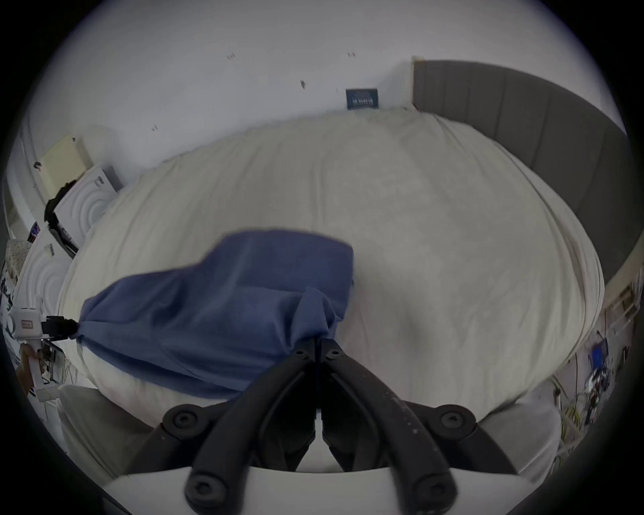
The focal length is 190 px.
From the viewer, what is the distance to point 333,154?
37.2 centimetres

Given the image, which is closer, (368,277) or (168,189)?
(368,277)

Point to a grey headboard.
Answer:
(522,114)

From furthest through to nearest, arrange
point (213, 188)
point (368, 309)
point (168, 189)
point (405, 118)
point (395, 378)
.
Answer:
point (405, 118) > point (168, 189) > point (213, 188) > point (368, 309) > point (395, 378)

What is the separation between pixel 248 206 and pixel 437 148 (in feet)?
1.430

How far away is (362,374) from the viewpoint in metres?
0.069

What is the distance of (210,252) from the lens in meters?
0.229

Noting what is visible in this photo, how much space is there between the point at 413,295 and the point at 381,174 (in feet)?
0.741

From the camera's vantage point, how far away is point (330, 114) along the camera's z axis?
2.445 feet

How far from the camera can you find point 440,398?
0.114 m

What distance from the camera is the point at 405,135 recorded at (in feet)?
1.344

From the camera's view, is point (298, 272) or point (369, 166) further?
point (369, 166)

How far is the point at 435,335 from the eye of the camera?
0.477ft

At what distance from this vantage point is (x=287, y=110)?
83.3 cm

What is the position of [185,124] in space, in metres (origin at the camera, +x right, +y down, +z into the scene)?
(-0.826, -0.808, 0.767)

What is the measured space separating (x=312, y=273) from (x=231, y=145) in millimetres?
682

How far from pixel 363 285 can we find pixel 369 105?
1.112m

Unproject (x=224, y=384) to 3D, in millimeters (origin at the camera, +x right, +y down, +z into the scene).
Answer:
(-87, 113, 131)
